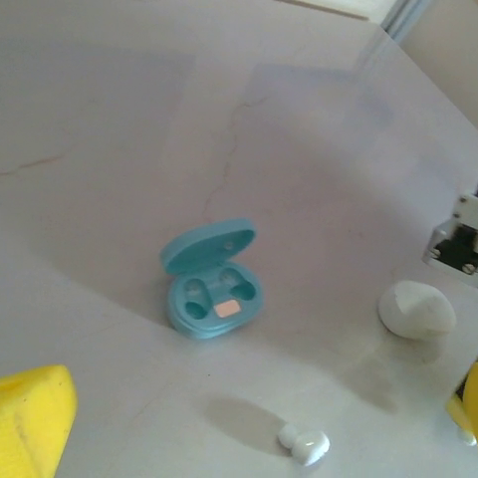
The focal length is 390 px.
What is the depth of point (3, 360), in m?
0.178
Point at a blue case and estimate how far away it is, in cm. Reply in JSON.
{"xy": [212, 284], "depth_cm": 22.9}
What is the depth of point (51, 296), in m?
0.203
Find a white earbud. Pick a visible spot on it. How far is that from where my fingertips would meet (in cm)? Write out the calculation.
Where the fingertips would meet: at (268, 384), depth ≈ 9.4 cm
White earbud: at (304, 445), depth ≈ 20.4 cm
Forward = object depth - fingertip depth = 20.4 - 9.4 = 11.0 cm
Right of the fingertips ≈ 2.0 cm
Down from the fingertips ≈ 7.4 cm
Distance = sqrt(forward^2 + right^2 + down^2) = sqrt(11.0^2 + 2.0^2 + 7.4^2) = 13.4 cm
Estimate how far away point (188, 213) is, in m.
0.275
